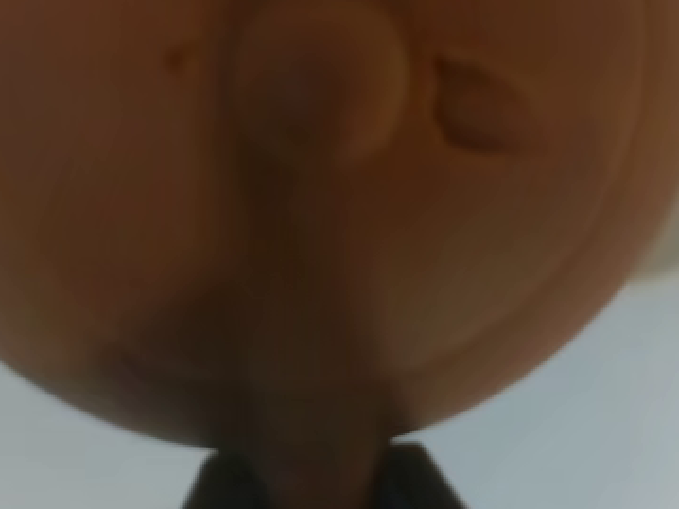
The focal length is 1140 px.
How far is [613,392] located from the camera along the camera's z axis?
0.29 meters

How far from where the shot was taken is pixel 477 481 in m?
0.28

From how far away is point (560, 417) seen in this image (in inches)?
11.18

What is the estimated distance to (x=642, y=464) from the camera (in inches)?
11.67

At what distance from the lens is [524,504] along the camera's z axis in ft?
0.94

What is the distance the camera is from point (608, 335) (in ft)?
0.93

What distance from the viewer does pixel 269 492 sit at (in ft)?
0.36

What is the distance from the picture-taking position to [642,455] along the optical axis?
0.30 m

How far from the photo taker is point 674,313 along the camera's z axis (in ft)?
0.95
